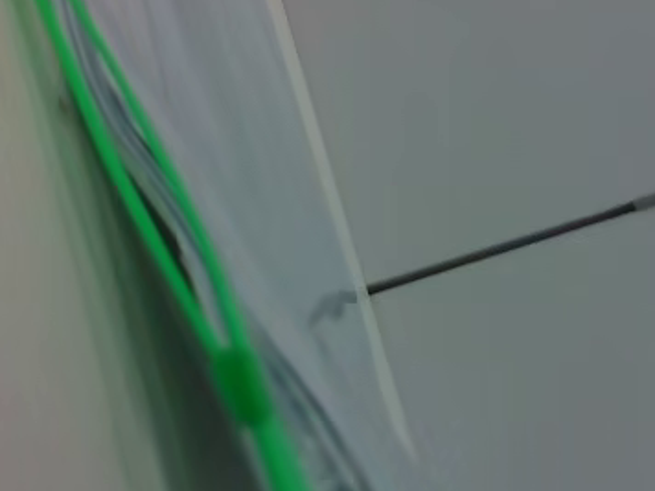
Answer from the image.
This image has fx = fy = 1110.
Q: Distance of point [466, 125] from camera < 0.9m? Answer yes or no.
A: Yes
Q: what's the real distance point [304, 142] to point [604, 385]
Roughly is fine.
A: 0.15m
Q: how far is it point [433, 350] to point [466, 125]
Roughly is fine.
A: 0.09m
